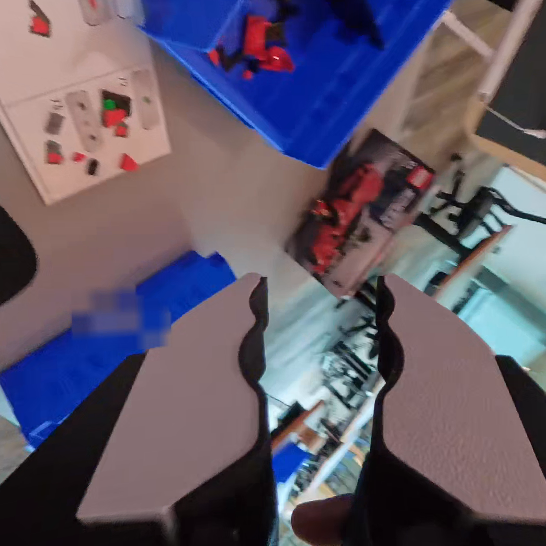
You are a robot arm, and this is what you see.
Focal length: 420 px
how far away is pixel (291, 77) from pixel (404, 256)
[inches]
approx. 155.0 in
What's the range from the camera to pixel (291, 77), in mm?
approx. 495 mm
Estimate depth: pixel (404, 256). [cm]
approx. 419.1 cm
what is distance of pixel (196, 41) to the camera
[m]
approx. 0.299 m
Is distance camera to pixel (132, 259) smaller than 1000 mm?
yes
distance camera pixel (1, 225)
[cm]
approx. 37.7 cm
